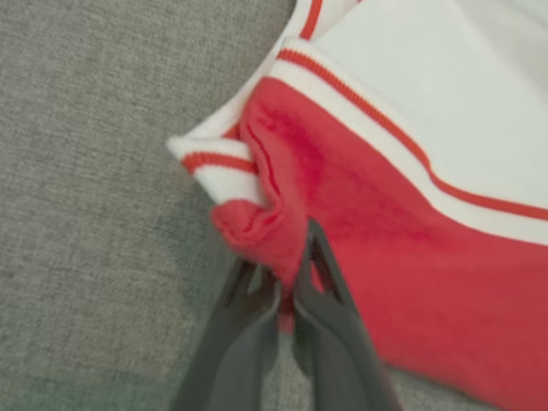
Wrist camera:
<question>Where along the depth axis is the surface at (111, 165), counting from the camera?</question>
<answer>~12.5cm</answer>
<question>Compare the depth of the surface at (531, 105) and the surface at (47, 66). Which is farther?</question>
<answer>the surface at (531, 105)</answer>
<question>Which one is farther, camera-wise: the surface at (83, 331) or the surface at (539, 29)?</question>
<answer>the surface at (539, 29)</answer>
